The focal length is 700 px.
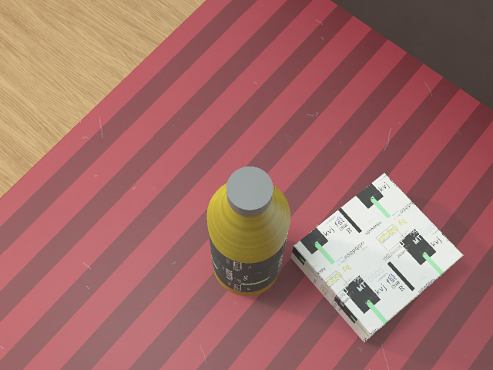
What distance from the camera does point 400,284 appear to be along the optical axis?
22.55 inches

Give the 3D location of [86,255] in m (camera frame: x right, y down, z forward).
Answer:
(-0.140, 0.062, 0.618)

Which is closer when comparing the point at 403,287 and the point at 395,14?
the point at 403,287

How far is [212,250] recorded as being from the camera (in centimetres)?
54.2

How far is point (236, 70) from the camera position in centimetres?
68.8

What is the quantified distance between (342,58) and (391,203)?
17.3cm

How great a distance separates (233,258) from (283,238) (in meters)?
0.040

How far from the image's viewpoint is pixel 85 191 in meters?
0.640

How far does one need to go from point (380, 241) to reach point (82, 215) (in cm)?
26.4

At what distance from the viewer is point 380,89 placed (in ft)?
2.238

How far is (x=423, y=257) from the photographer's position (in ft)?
1.908

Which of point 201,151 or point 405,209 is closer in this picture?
point 405,209

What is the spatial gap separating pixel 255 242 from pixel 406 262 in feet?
0.531

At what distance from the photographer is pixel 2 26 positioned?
1.668 m

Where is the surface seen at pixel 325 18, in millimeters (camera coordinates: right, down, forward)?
(80, -168, 712)

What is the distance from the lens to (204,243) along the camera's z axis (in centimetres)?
62.3

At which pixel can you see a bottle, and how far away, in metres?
(248, 231), 0.473 metres
